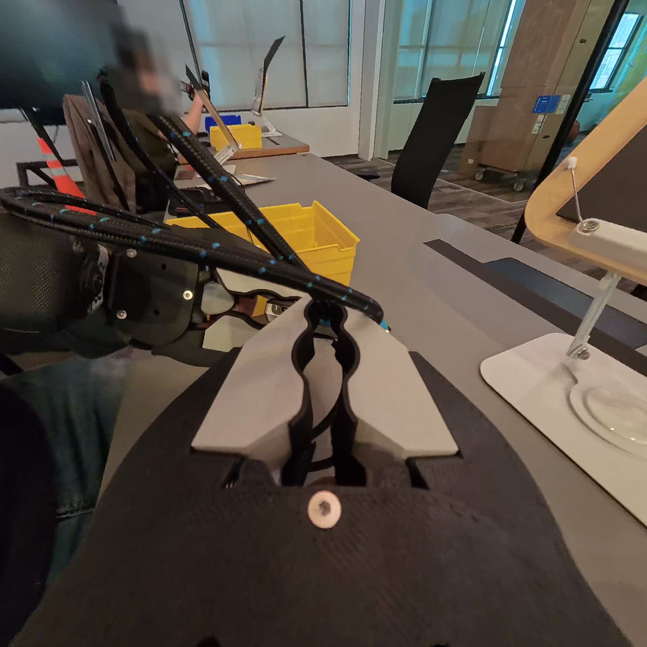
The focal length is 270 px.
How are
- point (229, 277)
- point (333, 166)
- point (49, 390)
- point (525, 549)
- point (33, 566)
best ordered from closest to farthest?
point (525, 549) → point (229, 277) → point (33, 566) → point (49, 390) → point (333, 166)

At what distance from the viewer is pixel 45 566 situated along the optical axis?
222mm

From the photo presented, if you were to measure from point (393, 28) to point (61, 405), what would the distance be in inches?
225.09

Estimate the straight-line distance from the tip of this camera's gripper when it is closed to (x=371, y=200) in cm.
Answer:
84.5

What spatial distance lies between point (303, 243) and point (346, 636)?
58.4 cm

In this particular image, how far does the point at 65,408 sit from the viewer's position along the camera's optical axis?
12.62 inches

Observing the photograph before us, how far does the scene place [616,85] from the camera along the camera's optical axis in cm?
373.9

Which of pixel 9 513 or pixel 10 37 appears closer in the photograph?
pixel 9 513

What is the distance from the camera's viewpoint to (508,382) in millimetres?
316

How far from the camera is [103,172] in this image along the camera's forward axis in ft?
5.561

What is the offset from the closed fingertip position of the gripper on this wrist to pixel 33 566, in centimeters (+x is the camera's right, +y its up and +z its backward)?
(-23.3, -20.9, -6.5)

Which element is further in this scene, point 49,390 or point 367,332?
point 49,390

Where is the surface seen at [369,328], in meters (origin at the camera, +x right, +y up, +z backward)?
(0.018, -0.002, -0.106)

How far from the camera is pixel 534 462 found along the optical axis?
250 millimetres

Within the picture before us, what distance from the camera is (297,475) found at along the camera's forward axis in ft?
0.812

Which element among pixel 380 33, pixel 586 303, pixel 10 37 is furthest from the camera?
pixel 380 33

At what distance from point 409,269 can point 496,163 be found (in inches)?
146.43

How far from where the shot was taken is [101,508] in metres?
0.053

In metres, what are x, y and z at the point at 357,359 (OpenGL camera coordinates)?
(0.011, -0.012, -0.090)

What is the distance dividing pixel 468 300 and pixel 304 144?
1643mm

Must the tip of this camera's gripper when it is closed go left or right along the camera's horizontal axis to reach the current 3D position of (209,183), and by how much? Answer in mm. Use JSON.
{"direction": "left", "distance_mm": 38}

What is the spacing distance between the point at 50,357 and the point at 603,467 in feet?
6.044

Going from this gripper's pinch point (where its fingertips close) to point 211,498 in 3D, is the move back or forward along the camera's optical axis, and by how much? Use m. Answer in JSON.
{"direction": "back", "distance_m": 0.102}

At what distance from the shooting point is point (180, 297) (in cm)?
18.0

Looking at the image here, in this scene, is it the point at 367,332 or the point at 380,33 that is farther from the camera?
the point at 380,33

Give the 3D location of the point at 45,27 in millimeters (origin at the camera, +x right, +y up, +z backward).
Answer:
(-2247, 2397, -2198)

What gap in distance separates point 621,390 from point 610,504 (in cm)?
13.8
